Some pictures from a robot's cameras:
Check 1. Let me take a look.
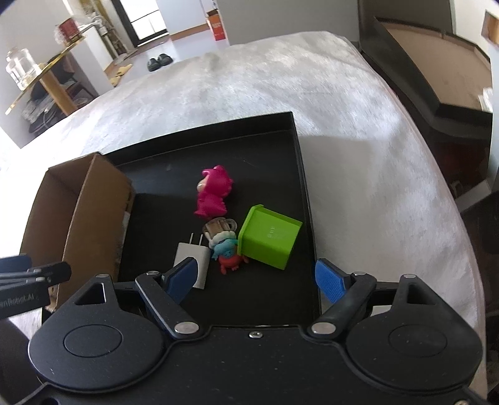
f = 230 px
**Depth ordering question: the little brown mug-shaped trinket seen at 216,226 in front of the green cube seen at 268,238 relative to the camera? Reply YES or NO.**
NO.

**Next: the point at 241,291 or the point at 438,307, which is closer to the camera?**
point at 438,307

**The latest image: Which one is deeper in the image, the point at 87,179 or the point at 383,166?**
point at 383,166

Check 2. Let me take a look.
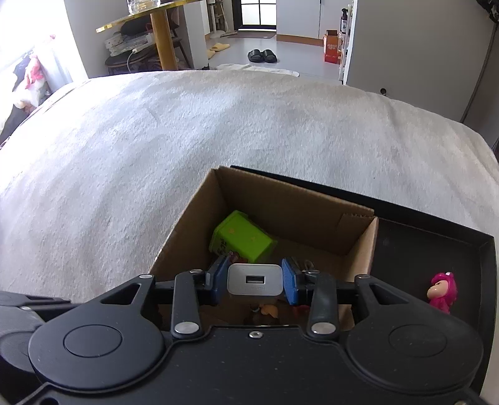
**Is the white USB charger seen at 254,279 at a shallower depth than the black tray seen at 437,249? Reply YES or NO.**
YES.

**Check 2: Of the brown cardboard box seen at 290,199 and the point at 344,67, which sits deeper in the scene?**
point at 344,67

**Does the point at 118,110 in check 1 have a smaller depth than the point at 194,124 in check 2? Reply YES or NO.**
NO.

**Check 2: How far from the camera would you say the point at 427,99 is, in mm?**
1100

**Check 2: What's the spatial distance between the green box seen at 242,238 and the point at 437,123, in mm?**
561

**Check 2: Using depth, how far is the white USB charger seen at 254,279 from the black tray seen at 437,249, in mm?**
273

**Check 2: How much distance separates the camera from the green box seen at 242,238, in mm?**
212

